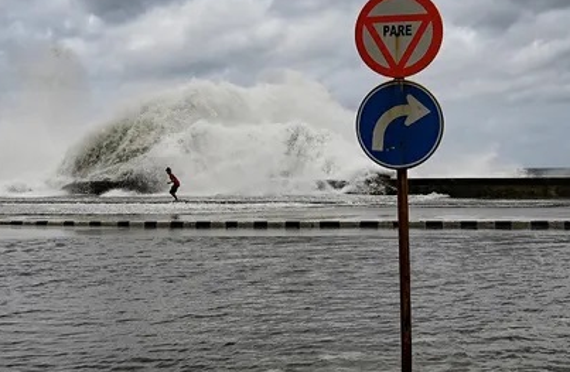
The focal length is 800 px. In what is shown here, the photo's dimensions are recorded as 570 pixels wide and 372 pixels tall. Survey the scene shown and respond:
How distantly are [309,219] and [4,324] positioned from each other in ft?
50.6

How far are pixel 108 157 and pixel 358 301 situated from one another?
182 ft

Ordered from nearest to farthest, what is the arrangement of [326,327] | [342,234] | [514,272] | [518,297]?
[326,327] → [518,297] → [514,272] → [342,234]

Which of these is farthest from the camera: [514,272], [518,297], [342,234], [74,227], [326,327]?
[74,227]

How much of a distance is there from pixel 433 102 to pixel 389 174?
4593 centimetres

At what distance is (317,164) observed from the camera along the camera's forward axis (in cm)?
5406

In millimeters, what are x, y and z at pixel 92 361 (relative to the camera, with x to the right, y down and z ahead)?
(-1522, 1387, 6319)

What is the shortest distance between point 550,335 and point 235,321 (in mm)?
2944

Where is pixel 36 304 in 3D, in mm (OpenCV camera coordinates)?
(-2836, 1353, 9075)

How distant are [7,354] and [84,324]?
1.31 m

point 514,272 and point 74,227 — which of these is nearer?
point 514,272

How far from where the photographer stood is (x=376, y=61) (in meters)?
5.42

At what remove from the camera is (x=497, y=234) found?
1835 centimetres

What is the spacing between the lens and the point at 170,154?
56.5 metres

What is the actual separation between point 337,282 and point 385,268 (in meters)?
1.68

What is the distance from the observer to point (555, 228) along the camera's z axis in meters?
19.7

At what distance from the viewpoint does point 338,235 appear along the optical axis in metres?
18.5

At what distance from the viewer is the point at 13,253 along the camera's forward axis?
49.1ft

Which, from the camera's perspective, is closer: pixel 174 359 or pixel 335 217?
pixel 174 359

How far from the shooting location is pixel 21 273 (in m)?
12.0

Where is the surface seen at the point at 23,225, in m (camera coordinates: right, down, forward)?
(-7.76, 1.18, 23.59)

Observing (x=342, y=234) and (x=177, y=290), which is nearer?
(x=177, y=290)

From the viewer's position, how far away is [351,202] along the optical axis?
126 ft
